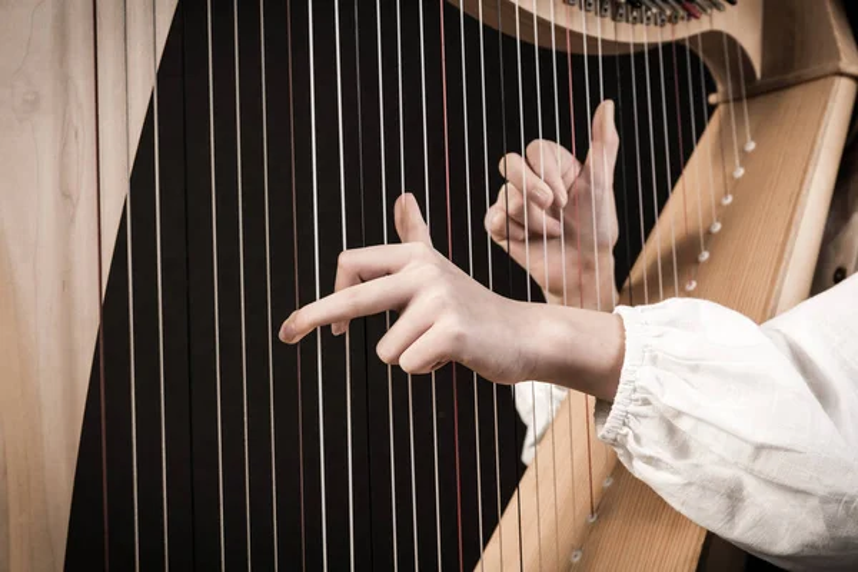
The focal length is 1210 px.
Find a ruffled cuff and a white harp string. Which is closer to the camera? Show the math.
Ruffled cuff: at (627, 378), depth ≈ 69.8 cm
White harp string: at (602, 175), depth ≈ 96.0 cm
Compare the depths: 69.8 < 96.0
Answer: ruffled cuff
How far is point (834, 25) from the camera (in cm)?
102.8
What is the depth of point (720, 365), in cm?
69.6
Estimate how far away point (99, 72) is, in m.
0.58
